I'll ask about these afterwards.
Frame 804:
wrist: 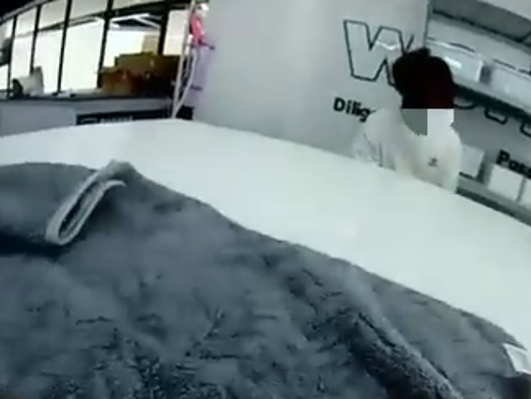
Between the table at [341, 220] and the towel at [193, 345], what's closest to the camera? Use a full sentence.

The table at [341, 220] and the towel at [193, 345] differ in depth, and the closer of them is the towel.

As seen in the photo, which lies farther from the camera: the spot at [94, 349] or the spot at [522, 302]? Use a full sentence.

Of the spot at [94, 349] and the spot at [522, 302], the one sitting further away is the spot at [522, 302].

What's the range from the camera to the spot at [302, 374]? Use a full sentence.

The distance from the camera to the spot at [302, 374] comes out to 144 mm.

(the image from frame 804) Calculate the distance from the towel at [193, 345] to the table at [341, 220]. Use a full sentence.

The direct distance between the towel at [193, 345] and the table at [341, 220] works out to 279 mm.

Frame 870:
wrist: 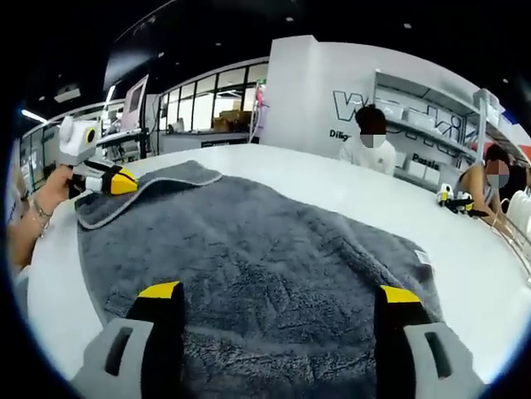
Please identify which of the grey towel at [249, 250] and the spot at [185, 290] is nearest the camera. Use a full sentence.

Comparing the grey towel at [249, 250] and the spot at [185, 290], the smaller distance from the camera belongs to the spot at [185, 290].

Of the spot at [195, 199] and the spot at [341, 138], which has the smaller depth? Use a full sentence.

In this photo, of the spot at [195, 199] and the spot at [341, 138], the one closer to the camera is the spot at [195, 199].

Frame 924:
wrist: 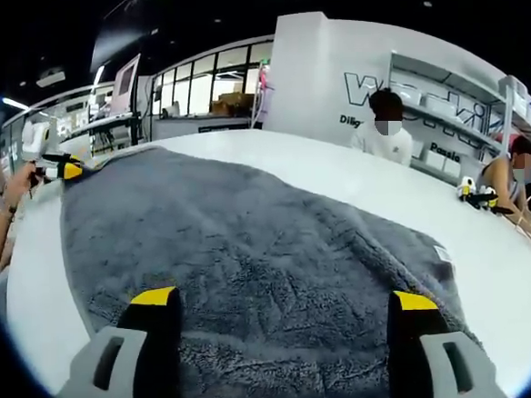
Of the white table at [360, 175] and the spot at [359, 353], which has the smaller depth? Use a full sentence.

The white table at [360, 175] and the spot at [359, 353] differ in depth, and the closer of them is the spot at [359, 353].

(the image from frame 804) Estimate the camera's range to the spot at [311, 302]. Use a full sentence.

The photo places the spot at [311, 302] at a depth of 195 mm.

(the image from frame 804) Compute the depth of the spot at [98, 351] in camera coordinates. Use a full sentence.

In camera coordinates, the spot at [98, 351] has a depth of 130 mm.

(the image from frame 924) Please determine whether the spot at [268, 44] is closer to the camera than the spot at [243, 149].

No

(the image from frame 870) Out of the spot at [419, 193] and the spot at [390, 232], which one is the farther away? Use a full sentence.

Ranking the spot at [419, 193] and the spot at [390, 232] by depth, the farther comes out as the spot at [419, 193].

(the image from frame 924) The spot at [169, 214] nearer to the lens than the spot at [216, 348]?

No

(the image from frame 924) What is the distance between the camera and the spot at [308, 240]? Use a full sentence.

In camera coordinates, the spot at [308, 240] has a depth of 182 mm.

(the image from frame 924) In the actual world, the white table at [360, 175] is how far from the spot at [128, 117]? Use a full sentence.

A straight line from the white table at [360, 175] to the spot at [128, 117] would be 819 mm long.

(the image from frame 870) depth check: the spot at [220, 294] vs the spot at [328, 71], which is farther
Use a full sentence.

Of the pair the spot at [220, 294] and the spot at [328, 71], the one farther out is the spot at [328, 71].

